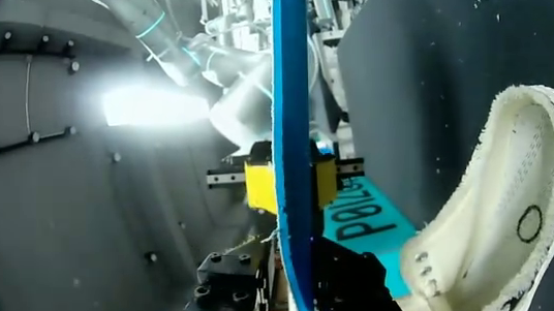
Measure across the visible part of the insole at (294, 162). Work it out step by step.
Real size ≈ 1.2 cm
Edges: (273, 163), (310, 162)
Apparent size = √((310 - 273)² + (163 - 162)²) = 37 px
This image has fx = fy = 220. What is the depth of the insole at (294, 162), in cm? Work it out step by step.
Distance = focal length × real size / apparent size = 220 × 1.2 / 37 = 7.1 cm
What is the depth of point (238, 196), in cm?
629.4
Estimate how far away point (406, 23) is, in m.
0.203
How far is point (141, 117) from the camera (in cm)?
178.1
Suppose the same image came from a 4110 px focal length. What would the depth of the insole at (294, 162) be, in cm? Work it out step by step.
Distance = focal length × real size / apparent size = 4110 × 1.2 / 37 = 133.3 cm
